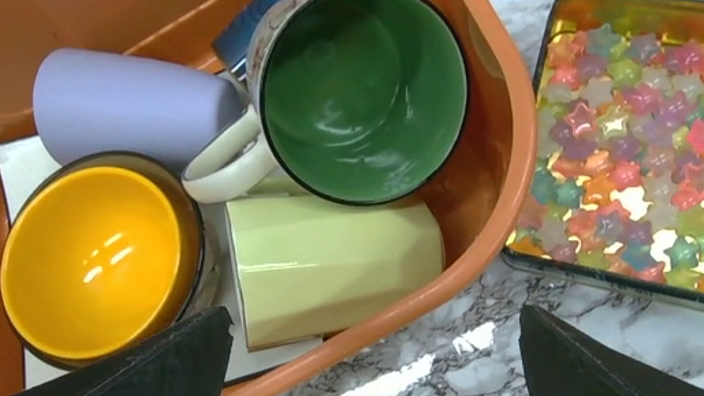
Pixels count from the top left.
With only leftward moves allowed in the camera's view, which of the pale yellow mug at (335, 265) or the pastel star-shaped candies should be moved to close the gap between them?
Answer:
the pastel star-shaped candies
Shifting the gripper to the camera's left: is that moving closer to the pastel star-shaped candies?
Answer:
no
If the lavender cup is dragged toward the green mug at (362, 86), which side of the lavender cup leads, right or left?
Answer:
right
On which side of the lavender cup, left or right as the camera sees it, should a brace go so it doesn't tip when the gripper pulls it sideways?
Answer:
right
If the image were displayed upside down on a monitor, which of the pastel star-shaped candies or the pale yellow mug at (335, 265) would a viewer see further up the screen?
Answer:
the pale yellow mug
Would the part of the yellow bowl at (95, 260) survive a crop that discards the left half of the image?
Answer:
no
